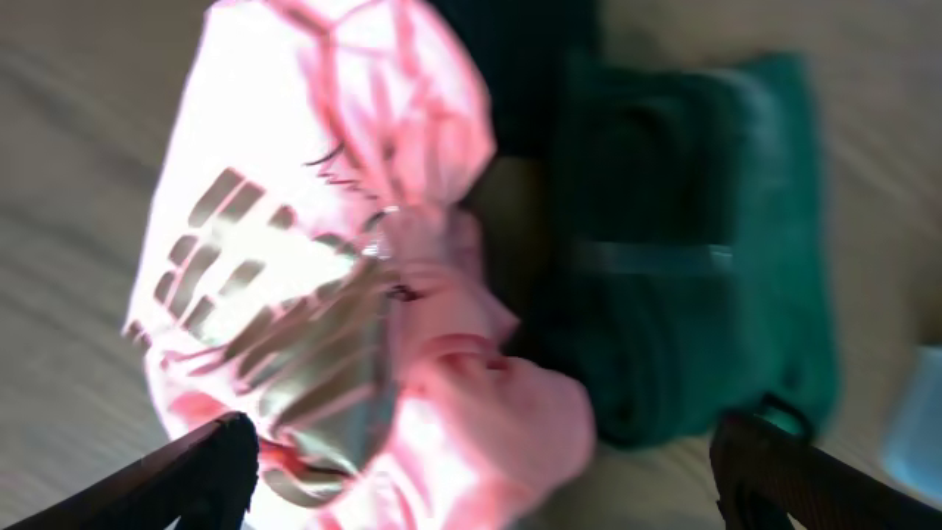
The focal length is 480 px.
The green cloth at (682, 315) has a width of 12.1 cm.
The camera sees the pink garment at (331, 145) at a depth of 17.7 cm.
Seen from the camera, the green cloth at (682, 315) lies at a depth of 18.9 cm.
